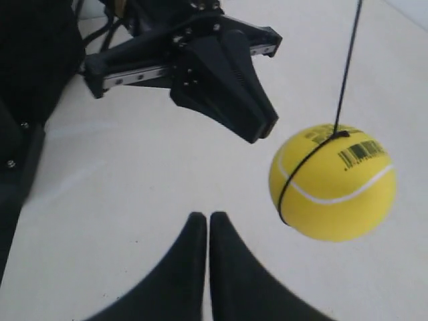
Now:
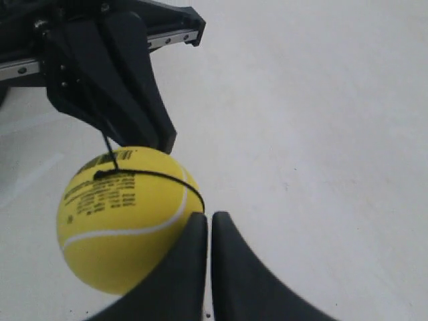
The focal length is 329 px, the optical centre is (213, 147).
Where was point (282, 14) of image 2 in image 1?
[306, 51]
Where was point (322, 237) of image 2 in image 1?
[326, 254]
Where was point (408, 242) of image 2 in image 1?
[401, 266]
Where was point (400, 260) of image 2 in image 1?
[393, 280]
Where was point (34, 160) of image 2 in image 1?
[80, 163]
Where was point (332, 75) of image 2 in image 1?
[347, 111]
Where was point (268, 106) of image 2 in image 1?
[287, 134]
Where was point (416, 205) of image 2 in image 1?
[413, 234]
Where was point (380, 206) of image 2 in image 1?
[380, 232]
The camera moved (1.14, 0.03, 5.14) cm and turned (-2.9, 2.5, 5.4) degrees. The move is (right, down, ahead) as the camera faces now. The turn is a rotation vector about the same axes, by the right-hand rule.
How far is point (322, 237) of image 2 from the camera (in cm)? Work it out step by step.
In image 1: (326, 254)
Lens distortion: small
Without the rotation = (326, 254) rotated by (2.9, -2.5, -5.4) degrees = (317, 224)
Disparity in y = 224 − 237 = -13 px
Pixels from centre = 224 − 147 = 77 px
Depth = (focal length × move down − pixels from centre × move ahead) ÷ disparity = (329 × 0.03 − 77 × 5.14) ÷ (-13) = (9.87 − 395.78) ÷ (-13) = -385.91 ÷ (-13) = 29.7 cm
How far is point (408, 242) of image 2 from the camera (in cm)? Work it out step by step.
In image 1: (401, 266)
Lens distortion: small
Without the rotation = (401, 266) rotated by (2.9, -2.5, -5.4) degrees = (389, 228)
Disparity in x = 389 − 408 = -19 px
Pixels from centre = 389 − 213 = 176 px
Depth = (focal length × move right − pixels from centre × move ahead) ÷ disparity = (329 × 1.14 − 176 × 5.14) ÷ (-19) = (375.06 − 904.64) ÷ (-19) = -529.58 ÷ (-19) = 27.9 cm
